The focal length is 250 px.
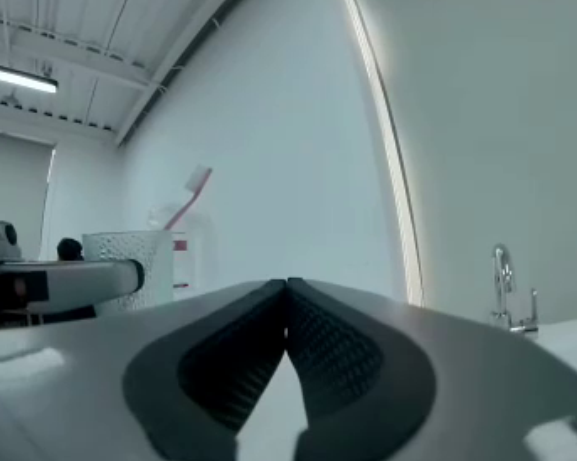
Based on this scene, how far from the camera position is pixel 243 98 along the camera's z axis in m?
1.188

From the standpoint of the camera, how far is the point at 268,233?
3.413ft

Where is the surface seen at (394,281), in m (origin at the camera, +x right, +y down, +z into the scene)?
(0.285, 0.149, 0.689)

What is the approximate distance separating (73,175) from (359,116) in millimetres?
4094

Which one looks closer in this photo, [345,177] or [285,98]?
[345,177]

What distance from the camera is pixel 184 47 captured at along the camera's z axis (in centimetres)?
162.3

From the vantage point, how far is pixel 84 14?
48.21 inches

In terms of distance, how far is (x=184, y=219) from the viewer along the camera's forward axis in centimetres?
140.8

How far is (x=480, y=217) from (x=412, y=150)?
302 mm

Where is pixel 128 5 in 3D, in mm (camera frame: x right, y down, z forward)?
(-1289, -1634, 1259)

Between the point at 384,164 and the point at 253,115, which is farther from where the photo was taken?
the point at 253,115

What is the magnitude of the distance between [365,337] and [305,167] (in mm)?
860

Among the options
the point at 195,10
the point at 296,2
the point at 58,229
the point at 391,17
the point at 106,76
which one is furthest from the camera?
the point at 58,229

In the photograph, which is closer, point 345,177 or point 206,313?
point 206,313

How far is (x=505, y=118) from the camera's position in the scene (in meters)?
0.556

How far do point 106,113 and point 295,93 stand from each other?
332.9 cm

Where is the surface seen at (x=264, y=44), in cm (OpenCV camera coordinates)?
(-12.7, -94.3, 106.9)

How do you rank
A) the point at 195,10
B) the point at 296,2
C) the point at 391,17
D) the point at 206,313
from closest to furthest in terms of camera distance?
the point at 206,313, the point at 391,17, the point at 296,2, the point at 195,10

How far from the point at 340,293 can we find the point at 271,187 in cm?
94.3

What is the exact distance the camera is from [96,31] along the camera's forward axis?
4.690ft

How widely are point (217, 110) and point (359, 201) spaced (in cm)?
109.0

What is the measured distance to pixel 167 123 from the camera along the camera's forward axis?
2042mm

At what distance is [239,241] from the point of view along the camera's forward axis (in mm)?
1180
